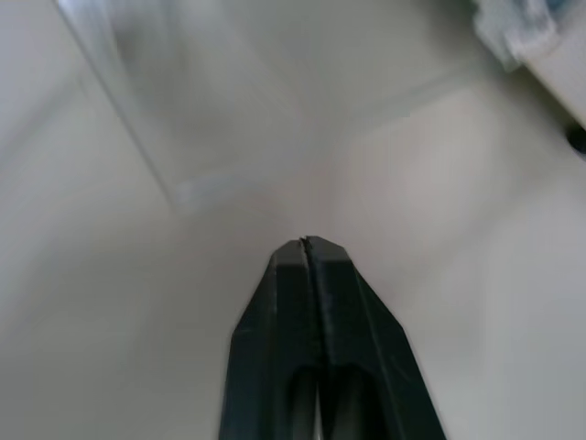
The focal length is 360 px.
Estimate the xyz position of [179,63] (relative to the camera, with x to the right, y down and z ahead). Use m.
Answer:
(-0.043, -0.062, 0.142)

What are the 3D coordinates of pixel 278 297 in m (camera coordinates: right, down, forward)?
(-0.002, 0.014, 0.067)

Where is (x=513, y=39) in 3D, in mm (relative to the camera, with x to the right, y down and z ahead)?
(86, -69, 136)

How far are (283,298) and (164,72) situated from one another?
4.36 inches

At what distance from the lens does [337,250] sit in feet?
0.267

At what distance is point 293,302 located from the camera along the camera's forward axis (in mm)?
67

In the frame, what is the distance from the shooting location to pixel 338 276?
0.070 metres

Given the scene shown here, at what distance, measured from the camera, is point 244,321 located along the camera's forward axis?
6.7 cm

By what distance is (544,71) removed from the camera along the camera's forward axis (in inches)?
5.32

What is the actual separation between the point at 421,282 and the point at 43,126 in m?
0.139

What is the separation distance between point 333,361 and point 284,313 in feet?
0.040

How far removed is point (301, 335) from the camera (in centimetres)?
6.2

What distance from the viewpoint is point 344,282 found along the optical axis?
0.227 feet

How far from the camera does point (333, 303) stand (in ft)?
0.214

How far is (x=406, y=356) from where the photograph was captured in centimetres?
6.0
